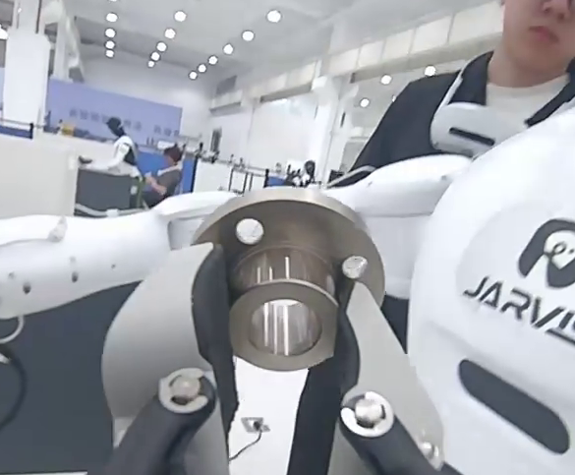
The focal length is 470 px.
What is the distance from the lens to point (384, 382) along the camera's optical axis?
0.096 m

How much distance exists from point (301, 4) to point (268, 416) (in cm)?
705.7

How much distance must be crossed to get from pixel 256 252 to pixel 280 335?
25 millimetres

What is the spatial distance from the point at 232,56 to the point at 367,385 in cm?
825.6

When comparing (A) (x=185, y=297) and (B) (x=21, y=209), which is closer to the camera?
(A) (x=185, y=297)

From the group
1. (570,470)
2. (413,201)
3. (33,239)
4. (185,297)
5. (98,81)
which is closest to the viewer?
(185,297)

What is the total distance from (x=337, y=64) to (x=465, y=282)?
7722 mm

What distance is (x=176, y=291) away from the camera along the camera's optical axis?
0.109 m

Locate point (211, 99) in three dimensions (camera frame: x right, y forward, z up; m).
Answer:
(-1.167, 7.487, 2.103)

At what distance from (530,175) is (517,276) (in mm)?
65

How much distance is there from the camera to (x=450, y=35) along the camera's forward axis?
6829 millimetres

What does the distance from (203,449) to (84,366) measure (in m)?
1.249

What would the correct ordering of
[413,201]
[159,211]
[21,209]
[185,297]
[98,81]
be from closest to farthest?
[185,297] → [413,201] → [159,211] → [21,209] → [98,81]

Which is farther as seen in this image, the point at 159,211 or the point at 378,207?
the point at 159,211

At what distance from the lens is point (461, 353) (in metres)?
0.243

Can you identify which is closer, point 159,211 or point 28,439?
point 159,211

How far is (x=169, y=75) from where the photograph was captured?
7.463 meters

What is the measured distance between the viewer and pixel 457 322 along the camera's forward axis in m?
0.244

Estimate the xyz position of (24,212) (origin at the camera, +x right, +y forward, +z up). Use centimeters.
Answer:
(-64.3, 113.3, 6.2)

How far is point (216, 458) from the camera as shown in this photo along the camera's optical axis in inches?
3.55

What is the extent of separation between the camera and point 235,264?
126 millimetres

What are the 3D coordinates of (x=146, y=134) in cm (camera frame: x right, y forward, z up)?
(-197.1, 673.4, 143.9)

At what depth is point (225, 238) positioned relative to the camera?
127 millimetres
